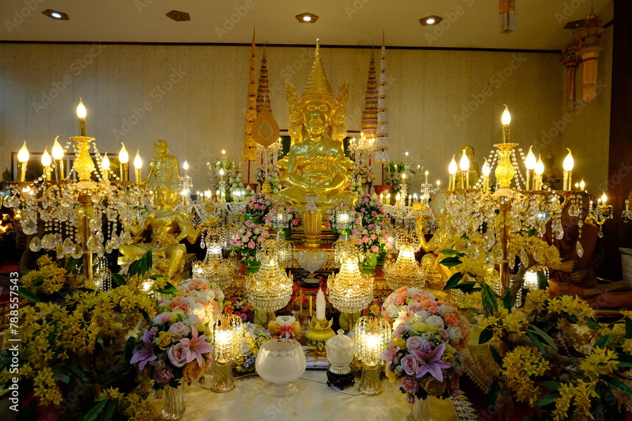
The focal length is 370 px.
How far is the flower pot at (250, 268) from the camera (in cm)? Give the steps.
Edge pixels: (242, 262), (261, 262)
Physical span ≈ 17.2 cm
Span in the image = 261 − 242 = 19 px
Depth = focal length × physical span ÷ span in the image = 370 × 17.2 ÷ 19 = 334.9 cm
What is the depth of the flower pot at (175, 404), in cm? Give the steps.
Edge pixels: (171, 386), (171, 420)
Physical span ≈ 17.9 cm
Span in the image = 420 − 386 = 34 px
Depth = focal length × physical span ÷ span in the image = 370 × 17.9 ÷ 34 = 194.8 cm
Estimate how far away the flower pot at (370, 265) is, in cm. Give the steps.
Edge pixels: (372, 253), (369, 275)
Physical span ≈ 20.8 cm
Span in the image = √((372 − 369)² + (275 − 253)²) = 22 px
Depth = focal length × physical span ÷ span in the image = 370 × 20.8 ÷ 22 = 349.8 cm
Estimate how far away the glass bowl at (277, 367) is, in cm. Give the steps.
Edge pixels: (280, 338), (280, 396)
Physical span ≈ 32.5 cm
Span in the image = 396 − 338 = 58 px
Depth = focal length × physical span ÷ span in the image = 370 × 32.5 ÷ 58 = 207.3 cm
